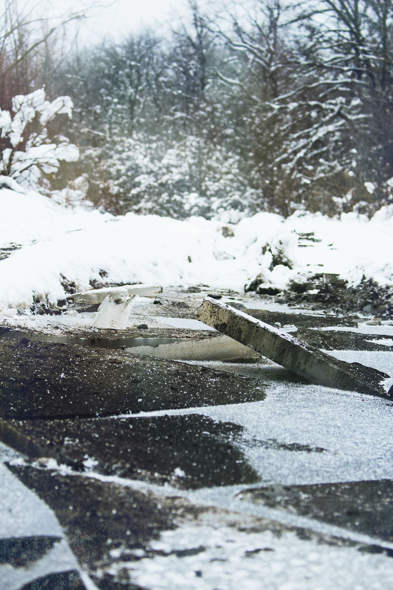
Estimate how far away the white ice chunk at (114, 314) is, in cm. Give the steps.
Edges: (93, 326), (135, 296)
Actual span ≈ 37.9 cm
Span in the image = sqrt((135 - 93)^2 + (326 - 296)^2) = 52 px
Focal length ≈ 410 px
Depth = focal length * actual span / span in the image = 410 * 37.9 / 52 = 298.8 cm
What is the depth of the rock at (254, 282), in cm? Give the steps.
Edges: (244, 290), (263, 275)
Actual span ≈ 31.3 cm
Span in the image = sqrt((263 - 244)^2 + (290 - 275)^2) = 24 px
Depth = focal length * actual span / span in the image = 410 * 31.3 / 24 = 534.7 cm
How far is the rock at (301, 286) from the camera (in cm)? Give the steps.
Edges: (290, 287), (313, 288)
Actual span ≈ 28.4 cm
Span in the image = sqrt((313 - 290)^2 + (288 - 287)^2) = 23 px
Depth = focal length * actual span / span in the image = 410 * 28.4 / 23 = 506.3 cm
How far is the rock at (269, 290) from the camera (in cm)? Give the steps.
Edges: (257, 288), (282, 291)
Actual span ≈ 30.3 cm
Span in the image = sqrt((282 - 257)^2 + (291 - 288)^2) = 25 px
Depth = focal length * actual span / span in the image = 410 * 30.3 / 25 = 496.9 cm
